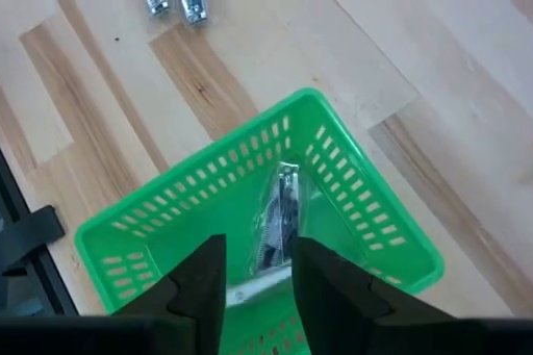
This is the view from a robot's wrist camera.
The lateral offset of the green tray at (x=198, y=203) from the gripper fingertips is 3 centimeters left.
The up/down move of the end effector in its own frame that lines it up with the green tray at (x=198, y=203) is 3 centimeters down.
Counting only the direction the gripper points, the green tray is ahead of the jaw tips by 11 centimeters.
